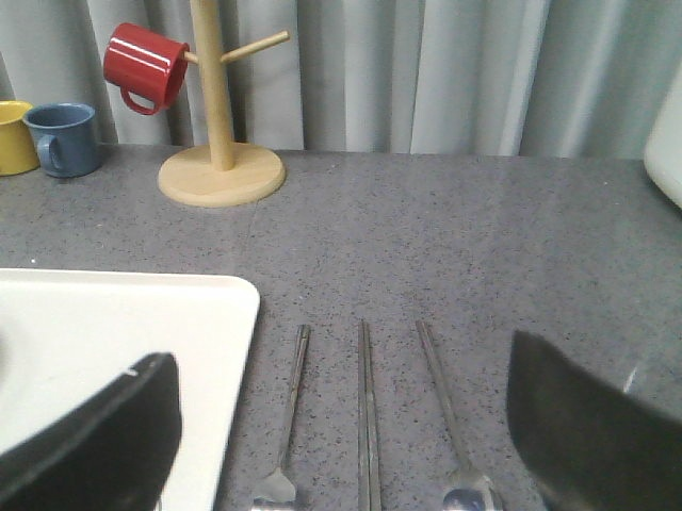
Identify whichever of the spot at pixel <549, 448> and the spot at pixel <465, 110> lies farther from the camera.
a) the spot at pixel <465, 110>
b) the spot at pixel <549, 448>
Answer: a
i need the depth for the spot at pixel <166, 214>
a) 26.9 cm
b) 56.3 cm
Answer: b
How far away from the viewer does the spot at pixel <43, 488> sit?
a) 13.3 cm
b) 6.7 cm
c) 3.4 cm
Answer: b
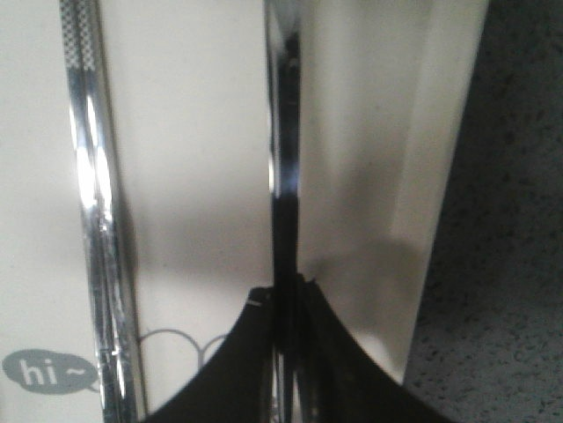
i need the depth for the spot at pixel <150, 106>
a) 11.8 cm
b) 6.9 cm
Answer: a
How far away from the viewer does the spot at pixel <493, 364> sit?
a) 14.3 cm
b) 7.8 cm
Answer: a
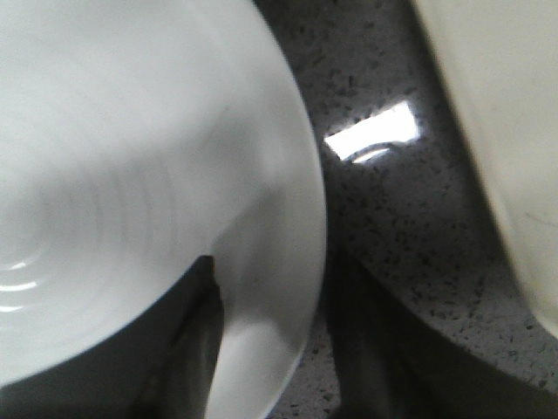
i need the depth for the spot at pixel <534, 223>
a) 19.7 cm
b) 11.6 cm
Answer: b
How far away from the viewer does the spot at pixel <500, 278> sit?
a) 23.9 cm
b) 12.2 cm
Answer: b
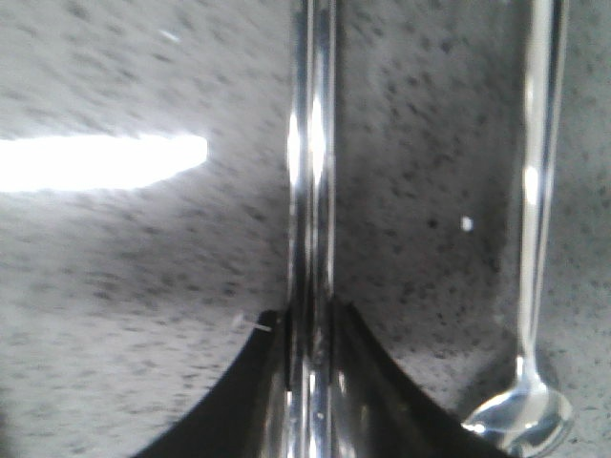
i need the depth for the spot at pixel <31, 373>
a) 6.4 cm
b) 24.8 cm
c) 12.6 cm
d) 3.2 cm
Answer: c
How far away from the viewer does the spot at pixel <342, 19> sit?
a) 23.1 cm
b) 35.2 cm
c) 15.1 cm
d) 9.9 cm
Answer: d
